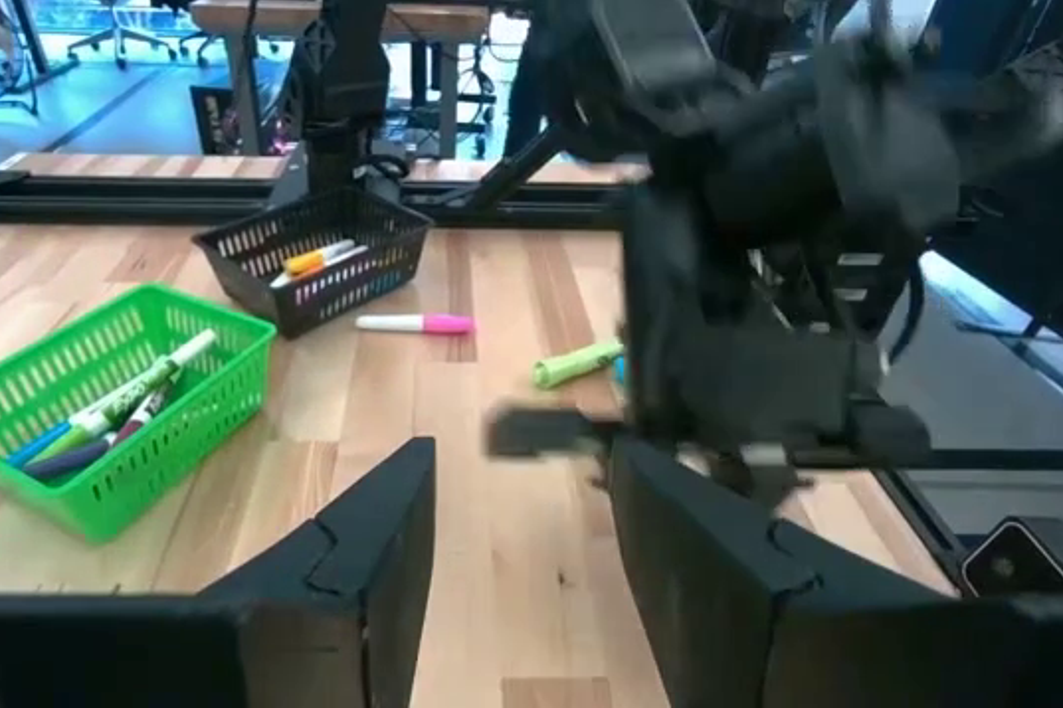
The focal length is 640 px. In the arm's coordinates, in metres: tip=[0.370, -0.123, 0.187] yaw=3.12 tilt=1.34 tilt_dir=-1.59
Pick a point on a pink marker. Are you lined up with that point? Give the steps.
Pink marker: pixel (392, 323)
Where the gripper would land if lowered vertically: below the picture
Error right in the picture ≈ -0.070 m
Error up in the picture ≈ 0.337 m
Picture right, in the arm's axes = (cos(yaw), sin(yaw)) = (cos(3.12), sin(3.12)) = (-1.000, 0.022)
Picture up, in the arm's axes = (-sin(yaw), cos(yaw)) = (-0.022, -1.000)
Move = error right * picture right + error up * picture up = -0.070 * (-1.000, 0.022) + 0.337 * (-0.022, -1.000) = (0.063, -0.339) m
Target = tip + move = (0.370, -0.123) + (0.063, -0.339) = (0.433, -0.462) m
Length of the move = sqrt(0.063^2 + (-0.339)^2) = 0.345 m
Lined up (within 0.02 m)? 0.345 >= 0.02, so no
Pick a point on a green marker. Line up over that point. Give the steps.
Green marker: pixel (105, 412)
Where the gripper would land if lowered vertically: below the picture
Error right in the picture ≈ -0.219 m
Error up in the picture ≈ 0.205 m
Picture right, in the arm's axes = (cos(yaw), sin(yaw)) = (cos(3.12), sin(3.12)) = (-1.000, 0.022)
Picture up, in the arm's axes = (-sin(yaw), cos(yaw)) = (-0.022, -1.000)
Move = error right * picture right + error up * picture up = -0.219 * (-1.000, 0.022) + 0.205 * (-0.022, -1.000) = (0.214, -0.210) m
Target = tip + move = (0.370, -0.123) + (0.214, -0.210) = (0.584, -0.333) m
Length of the move = sqrt(0.214^2 + (-0.210)^2) = 0.300 m
Lined up before the move (within 0.02 m)? 0.300 >= 0.02, so no
